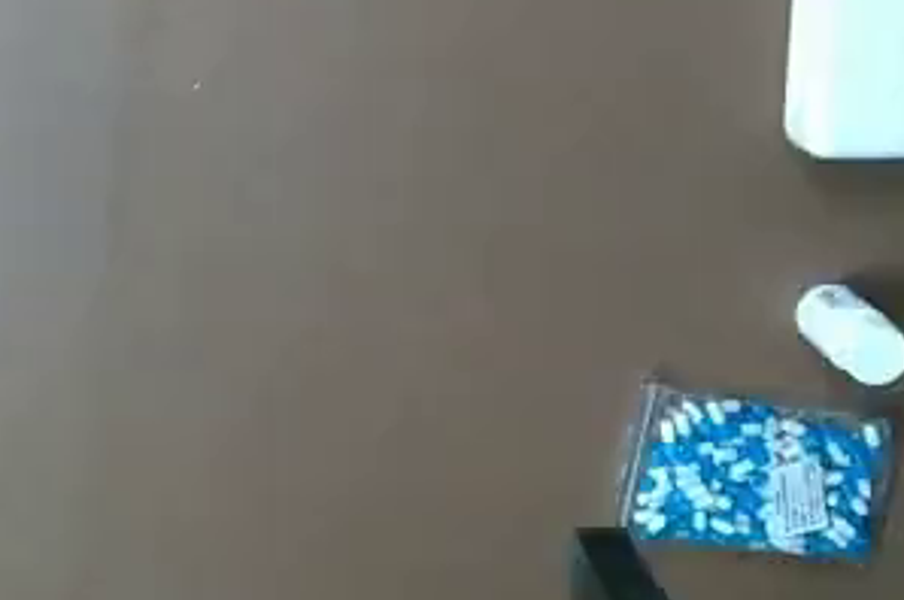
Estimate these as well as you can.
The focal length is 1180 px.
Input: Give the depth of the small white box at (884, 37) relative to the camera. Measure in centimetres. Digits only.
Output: 53
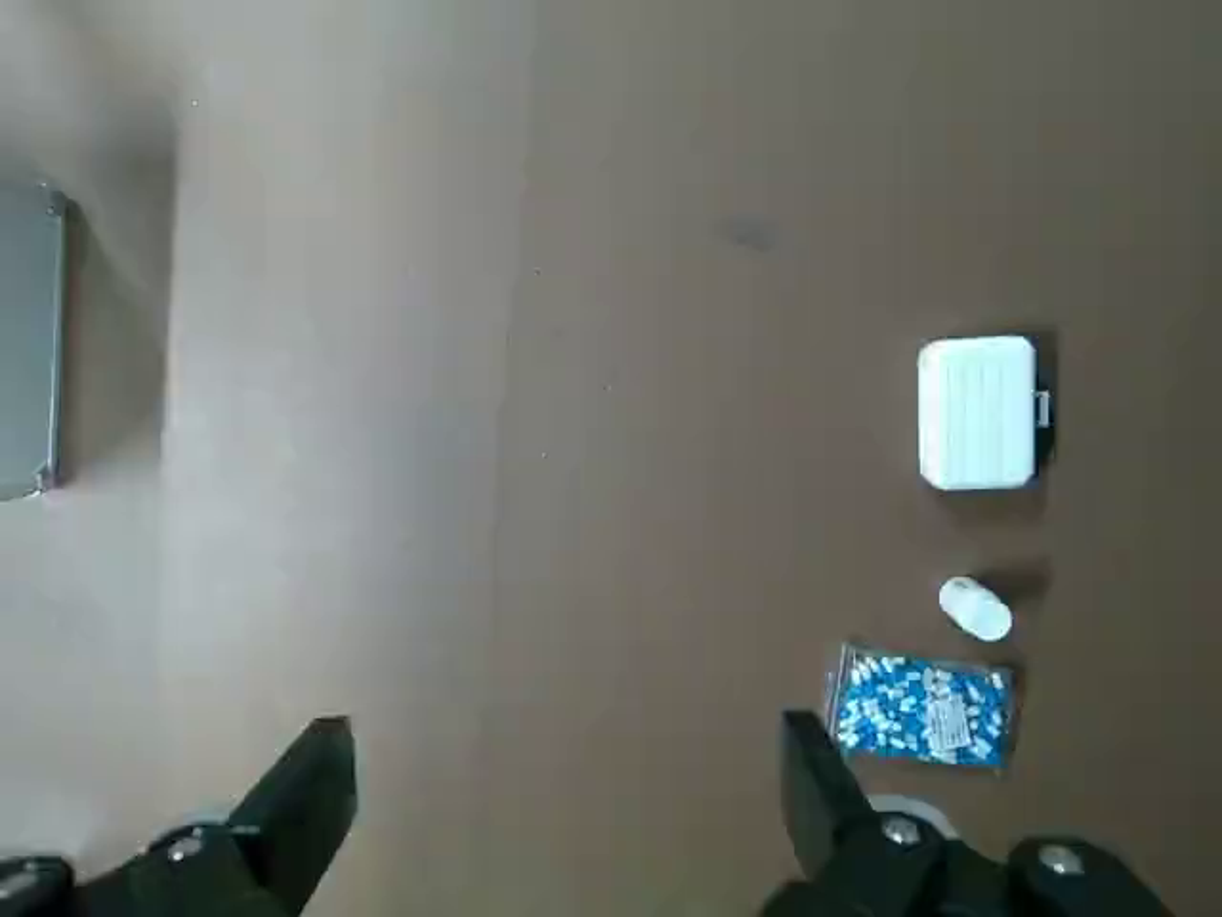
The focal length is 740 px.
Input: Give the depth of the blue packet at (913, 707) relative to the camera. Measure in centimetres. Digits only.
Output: 57
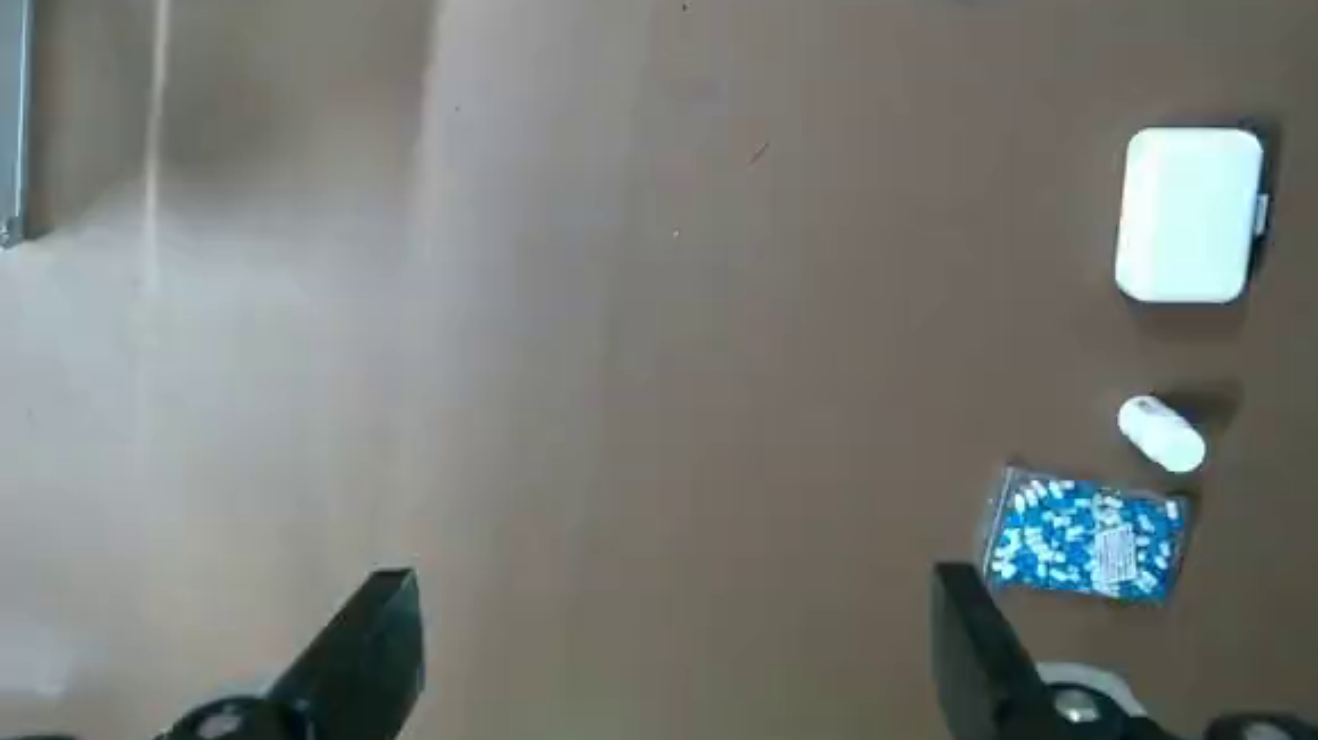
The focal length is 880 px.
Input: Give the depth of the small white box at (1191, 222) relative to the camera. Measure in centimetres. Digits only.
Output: 54
